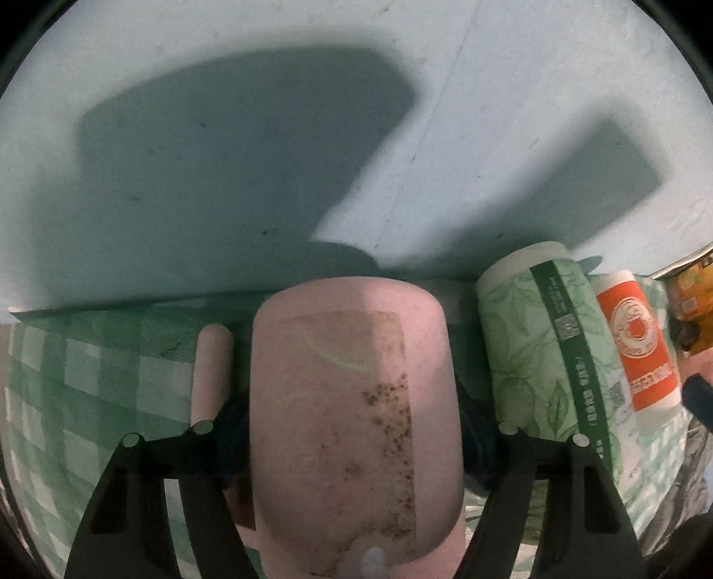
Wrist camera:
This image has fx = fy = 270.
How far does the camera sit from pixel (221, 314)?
~12.1 centimetres.
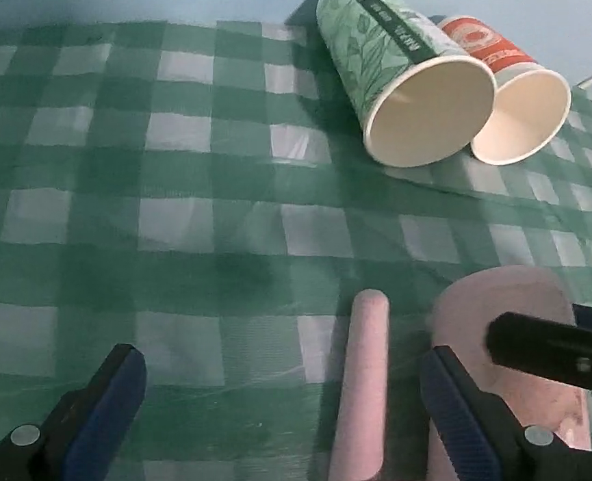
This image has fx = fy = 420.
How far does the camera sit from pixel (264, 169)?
~22.5 centimetres.
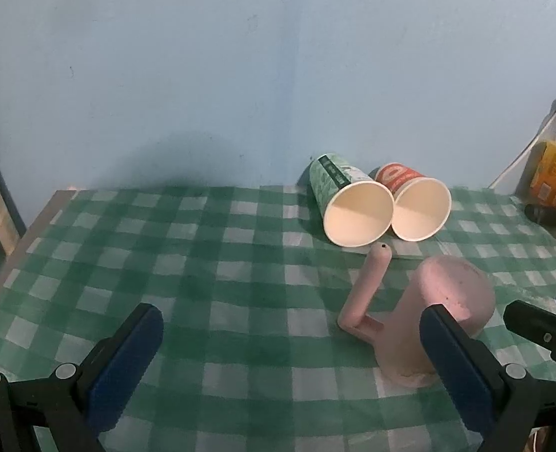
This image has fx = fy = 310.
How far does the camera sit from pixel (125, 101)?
~35.5 centimetres.
